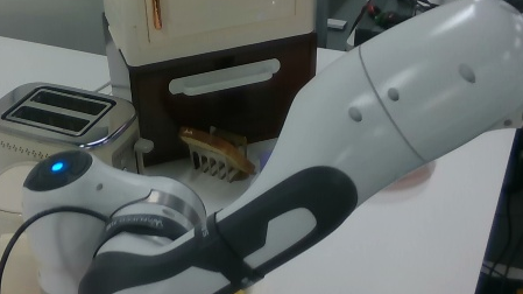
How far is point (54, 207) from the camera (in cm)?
65.2
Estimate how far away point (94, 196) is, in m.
0.662
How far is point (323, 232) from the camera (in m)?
0.552
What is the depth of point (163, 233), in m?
0.626
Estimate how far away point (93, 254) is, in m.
0.686
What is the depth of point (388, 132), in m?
0.537
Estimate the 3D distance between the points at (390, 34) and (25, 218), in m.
0.370
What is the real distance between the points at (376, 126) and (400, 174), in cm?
5.3
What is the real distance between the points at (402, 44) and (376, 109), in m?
0.052
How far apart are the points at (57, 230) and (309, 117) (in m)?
0.258
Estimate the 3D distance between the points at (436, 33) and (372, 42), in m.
0.053
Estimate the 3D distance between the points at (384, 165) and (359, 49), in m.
0.096
